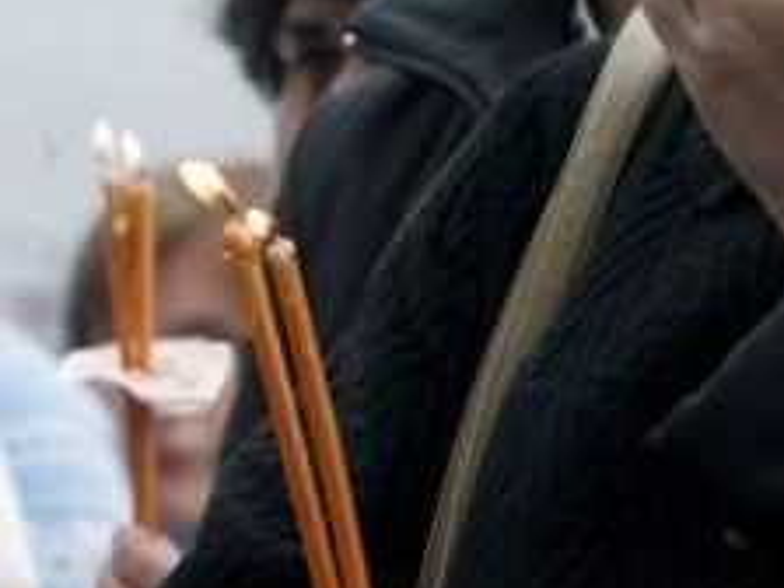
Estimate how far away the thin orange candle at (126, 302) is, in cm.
538.0
